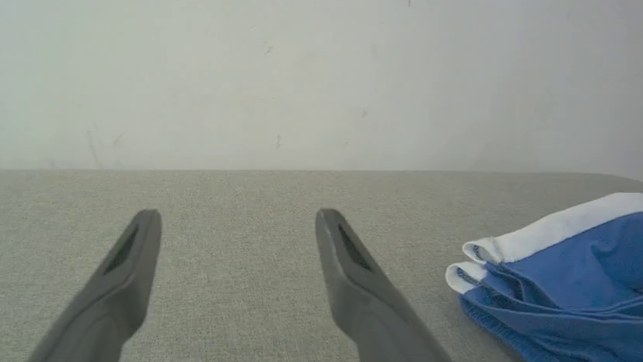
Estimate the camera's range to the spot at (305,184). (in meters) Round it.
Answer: I'd say 0.41 m.
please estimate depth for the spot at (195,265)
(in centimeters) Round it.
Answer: Roughly 27 cm.
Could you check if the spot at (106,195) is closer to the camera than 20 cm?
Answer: no
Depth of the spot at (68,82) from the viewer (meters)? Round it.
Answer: Roughly 0.44 m.
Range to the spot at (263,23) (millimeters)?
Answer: Maybe 481 mm.
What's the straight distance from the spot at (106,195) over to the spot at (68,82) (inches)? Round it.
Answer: Just about 8 in.
